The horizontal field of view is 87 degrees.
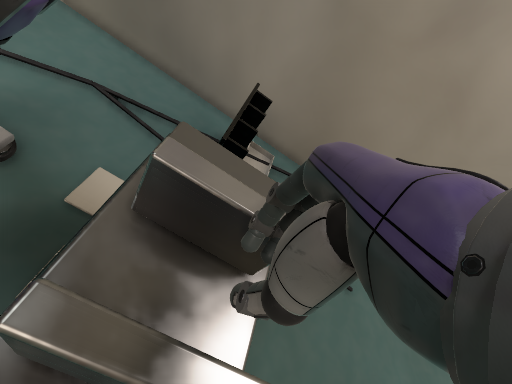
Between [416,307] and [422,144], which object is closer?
[416,307]

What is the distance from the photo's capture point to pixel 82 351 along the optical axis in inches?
4.65

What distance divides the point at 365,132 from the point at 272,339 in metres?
0.680

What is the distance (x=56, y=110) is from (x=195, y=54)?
43.1 centimetres

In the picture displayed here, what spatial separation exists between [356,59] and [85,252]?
79.6 centimetres

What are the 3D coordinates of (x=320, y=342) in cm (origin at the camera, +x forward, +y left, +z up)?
(66.7, -16.0, -37.4)

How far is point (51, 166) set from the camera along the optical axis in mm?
561

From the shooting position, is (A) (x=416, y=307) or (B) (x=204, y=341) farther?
(B) (x=204, y=341)

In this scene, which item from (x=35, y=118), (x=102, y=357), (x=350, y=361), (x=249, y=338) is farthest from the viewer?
(x=350, y=361)

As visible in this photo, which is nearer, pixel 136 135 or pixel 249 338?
pixel 249 338

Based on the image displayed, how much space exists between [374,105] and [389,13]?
0.783 feet

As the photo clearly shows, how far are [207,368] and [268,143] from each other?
91.6cm

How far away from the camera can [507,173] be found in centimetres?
85.7

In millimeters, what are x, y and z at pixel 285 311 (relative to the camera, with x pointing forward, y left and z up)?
(108, -12, -48)

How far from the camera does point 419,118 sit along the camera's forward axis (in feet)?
2.665

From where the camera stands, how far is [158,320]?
216 millimetres

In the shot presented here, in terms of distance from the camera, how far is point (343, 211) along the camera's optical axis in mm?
87

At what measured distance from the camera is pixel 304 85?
83.3 centimetres

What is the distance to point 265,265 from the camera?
258 millimetres

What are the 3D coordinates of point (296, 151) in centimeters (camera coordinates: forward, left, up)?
(100.3, -15.1, 15.1)

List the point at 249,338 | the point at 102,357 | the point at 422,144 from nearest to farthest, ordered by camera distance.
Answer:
1. the point at 102,357
2. the point at 249,338
3. the point at 422,144

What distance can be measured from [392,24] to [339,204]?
789mm

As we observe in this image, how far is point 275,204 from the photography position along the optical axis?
172 mm
